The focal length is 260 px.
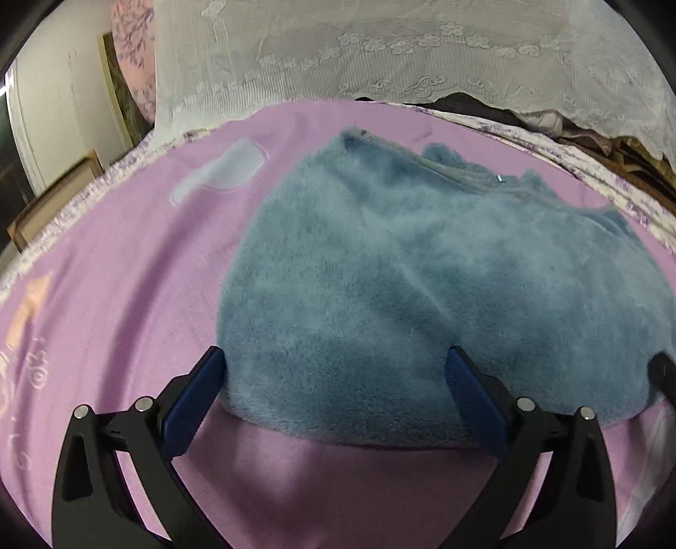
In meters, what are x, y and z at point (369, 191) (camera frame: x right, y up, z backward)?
(0.022, 0.056, -0.160)

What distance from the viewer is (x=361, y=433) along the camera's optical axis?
0.281 feet

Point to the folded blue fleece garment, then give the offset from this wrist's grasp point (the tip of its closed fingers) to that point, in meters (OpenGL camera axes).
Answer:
(401, 287), offset (0.030, 0.030, 0.019)

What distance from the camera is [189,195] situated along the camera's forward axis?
0.23 metres

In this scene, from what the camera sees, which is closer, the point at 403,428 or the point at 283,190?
the point at 403,428

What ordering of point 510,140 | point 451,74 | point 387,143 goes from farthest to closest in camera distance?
point 451,74, point 510,140, point 387,143

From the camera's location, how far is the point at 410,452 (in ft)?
0.27

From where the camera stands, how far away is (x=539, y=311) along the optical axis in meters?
0.10

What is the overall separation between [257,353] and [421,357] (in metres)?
0.07

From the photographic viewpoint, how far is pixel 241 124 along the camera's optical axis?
18.58 inches

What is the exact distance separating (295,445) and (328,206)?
0.12 metres

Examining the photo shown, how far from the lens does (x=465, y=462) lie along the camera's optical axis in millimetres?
75

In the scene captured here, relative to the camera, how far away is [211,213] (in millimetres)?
223

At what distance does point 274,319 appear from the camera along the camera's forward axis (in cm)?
10.7

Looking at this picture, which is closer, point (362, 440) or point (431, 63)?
point (362, 440)

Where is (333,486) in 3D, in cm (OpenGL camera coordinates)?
(0.0, -8.1, -7.7)

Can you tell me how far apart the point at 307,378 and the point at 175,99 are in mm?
893

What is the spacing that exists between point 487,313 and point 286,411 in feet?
0.32
